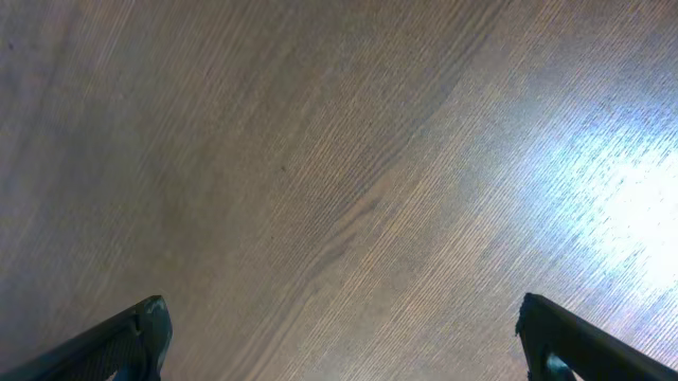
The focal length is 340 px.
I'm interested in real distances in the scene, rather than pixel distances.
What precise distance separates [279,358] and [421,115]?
0.846ft

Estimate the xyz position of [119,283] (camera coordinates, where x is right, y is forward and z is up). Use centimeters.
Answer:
(-21.4, 33.7, -9.3)

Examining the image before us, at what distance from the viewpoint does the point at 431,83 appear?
0.279 m

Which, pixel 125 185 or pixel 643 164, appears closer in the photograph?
pixel 643 164

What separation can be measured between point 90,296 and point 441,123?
37.7 centimetres

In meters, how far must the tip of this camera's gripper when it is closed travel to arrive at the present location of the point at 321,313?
0.235

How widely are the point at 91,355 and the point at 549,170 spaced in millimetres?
307

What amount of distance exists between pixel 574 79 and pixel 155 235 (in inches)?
15.19

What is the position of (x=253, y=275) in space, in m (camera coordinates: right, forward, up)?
(-0.076, 0.319, -0.080)

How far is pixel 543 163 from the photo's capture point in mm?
276

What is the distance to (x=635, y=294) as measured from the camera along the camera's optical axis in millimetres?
280

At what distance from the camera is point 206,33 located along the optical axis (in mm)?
297

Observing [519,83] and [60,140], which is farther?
[60,140]

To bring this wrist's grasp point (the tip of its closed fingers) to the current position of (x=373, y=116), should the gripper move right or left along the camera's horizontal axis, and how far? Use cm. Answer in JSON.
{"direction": "right", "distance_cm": 3.2}

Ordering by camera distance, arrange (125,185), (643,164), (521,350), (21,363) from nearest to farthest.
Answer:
(643,164)
(521,350)
(125,185)
(21,363)

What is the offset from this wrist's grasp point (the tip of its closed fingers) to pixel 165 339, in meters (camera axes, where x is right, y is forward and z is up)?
(-0.048, 0.003, -0.008)

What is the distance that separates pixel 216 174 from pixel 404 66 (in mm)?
188

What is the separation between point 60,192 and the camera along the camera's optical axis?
0.333m

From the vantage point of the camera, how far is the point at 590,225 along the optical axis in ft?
0.910

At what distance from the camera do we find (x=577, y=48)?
26.3 centimetres

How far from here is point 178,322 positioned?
0.335 m

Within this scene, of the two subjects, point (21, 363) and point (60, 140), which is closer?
point (60, 140)

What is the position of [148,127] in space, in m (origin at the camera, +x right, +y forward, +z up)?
(-0.172, 0.314, 0.057)

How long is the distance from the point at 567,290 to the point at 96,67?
46.0 cm

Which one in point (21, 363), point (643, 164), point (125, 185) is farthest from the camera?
point (21, 363)

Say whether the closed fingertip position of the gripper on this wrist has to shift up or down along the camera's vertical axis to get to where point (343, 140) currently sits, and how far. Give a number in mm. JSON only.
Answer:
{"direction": "up", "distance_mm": 77}

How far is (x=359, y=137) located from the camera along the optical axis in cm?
29.1
